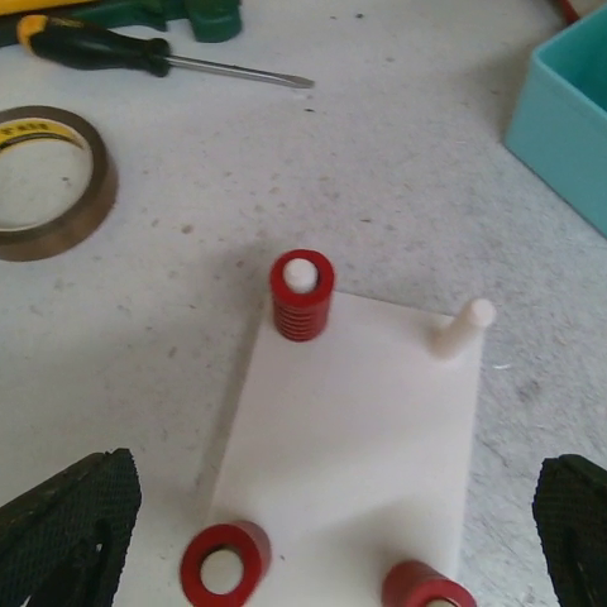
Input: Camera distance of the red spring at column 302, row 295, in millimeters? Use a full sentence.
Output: Relative to the camera, the red spring at column 302, row 295 sits at a depth of 217 mm.
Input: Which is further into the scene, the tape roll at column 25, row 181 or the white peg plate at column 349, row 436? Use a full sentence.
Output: Between the tape roll at column 25, row 181 and the white peg plate at column 349, row 436, the object deeper in the scene is the tape roll.
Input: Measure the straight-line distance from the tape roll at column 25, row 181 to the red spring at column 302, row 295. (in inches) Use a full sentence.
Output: The estimated distance from the red spring at column 302, row 295 to the tape roll at column 25, row 181 is 8.5 in.
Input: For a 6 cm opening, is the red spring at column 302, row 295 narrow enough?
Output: yep
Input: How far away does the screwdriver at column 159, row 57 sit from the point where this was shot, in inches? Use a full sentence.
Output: The camera is separated from the screwdriver at column 159, row 57 by 13.0 in.
